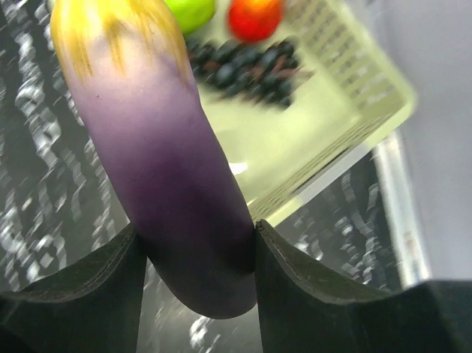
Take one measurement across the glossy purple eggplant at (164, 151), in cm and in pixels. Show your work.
Physical size ≈ 3.4 cm
Endpoints: (107, 173), (213, 133)
Size in the image = √((213 - 107)² + (173 - 133)²) = 113 px
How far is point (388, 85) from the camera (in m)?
0.31
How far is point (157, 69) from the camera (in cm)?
7.9
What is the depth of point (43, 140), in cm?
37.1
